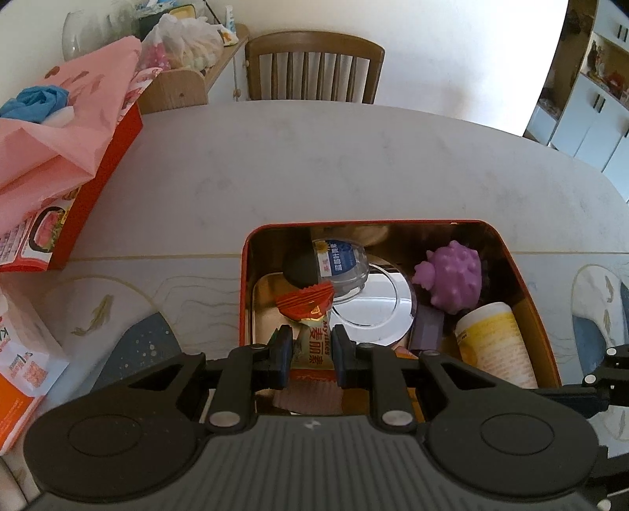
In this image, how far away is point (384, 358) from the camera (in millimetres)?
94

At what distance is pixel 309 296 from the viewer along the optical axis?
0.162 m

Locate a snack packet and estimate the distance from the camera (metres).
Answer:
[315,342], 0.150 metres

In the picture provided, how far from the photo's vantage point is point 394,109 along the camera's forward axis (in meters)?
0.432

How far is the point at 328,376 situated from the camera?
0.141m

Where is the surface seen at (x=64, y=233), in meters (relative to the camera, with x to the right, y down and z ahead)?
(-0.250, -0.029, 0.219)

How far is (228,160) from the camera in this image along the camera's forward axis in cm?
32.3

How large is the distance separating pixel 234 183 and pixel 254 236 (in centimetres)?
14.8

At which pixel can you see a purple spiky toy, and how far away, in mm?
(456,275), 180 mm

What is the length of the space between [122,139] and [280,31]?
0.781m

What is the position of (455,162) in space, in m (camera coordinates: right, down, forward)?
(0.196, -0.135, 0.351)

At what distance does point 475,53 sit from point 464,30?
11.0cm

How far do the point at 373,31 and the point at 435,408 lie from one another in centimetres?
111.9

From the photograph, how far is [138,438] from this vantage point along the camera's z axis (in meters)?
0.046

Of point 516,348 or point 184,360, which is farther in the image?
point 516,348

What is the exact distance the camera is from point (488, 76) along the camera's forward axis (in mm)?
878

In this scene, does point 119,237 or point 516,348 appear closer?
point 516,348

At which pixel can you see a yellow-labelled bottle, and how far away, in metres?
(495, 342), 0.151 metres

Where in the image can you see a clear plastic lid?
(346, 263)

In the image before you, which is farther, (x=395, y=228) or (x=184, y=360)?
(x=395, y=228)

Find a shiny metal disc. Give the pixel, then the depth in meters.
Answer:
[377,311], 0.184 meters

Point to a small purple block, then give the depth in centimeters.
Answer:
[427, 328], 18.6 centimeters

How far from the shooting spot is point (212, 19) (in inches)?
24.04
